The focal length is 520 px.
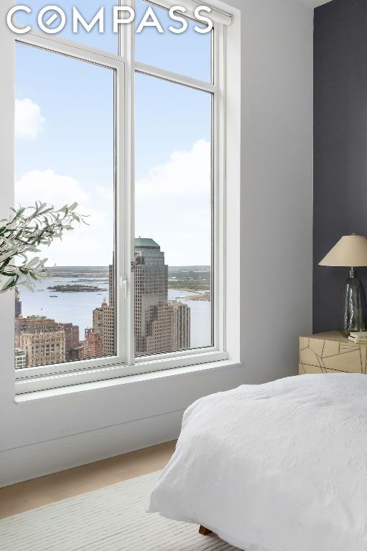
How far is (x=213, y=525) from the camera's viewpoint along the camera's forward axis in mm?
1612

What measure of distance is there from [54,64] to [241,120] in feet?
4.25

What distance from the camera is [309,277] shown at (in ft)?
13.0

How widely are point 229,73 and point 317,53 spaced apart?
87 centimetres

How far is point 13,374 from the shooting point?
2.49 meters

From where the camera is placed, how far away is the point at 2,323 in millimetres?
2445

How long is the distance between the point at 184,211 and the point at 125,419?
140cm

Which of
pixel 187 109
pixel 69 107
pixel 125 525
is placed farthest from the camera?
pixel 187 109

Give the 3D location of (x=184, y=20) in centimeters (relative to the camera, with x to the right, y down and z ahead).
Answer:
(0, -168, 338)

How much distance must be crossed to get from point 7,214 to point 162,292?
119 centimetres

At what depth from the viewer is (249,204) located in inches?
139

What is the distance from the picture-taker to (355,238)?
11.1 feet

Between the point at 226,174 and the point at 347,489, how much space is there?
260cm

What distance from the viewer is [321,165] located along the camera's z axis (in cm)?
393

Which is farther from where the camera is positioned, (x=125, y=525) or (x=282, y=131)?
(x=282, y=131)

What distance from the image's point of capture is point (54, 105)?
2.85 meters

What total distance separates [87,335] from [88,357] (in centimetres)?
13

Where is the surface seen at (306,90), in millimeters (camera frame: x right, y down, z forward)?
(937, -1416, 3930)

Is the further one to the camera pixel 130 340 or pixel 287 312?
pixel 287 312

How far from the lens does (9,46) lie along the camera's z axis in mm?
2479

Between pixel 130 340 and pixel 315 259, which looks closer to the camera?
pixel 130 340

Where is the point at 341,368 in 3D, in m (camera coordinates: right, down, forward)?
(1.00, 0.59, 3.28)

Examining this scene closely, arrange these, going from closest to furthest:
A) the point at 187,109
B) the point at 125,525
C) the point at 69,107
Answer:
the point at 125,525 < the point at 69,107 < the point at 187,109
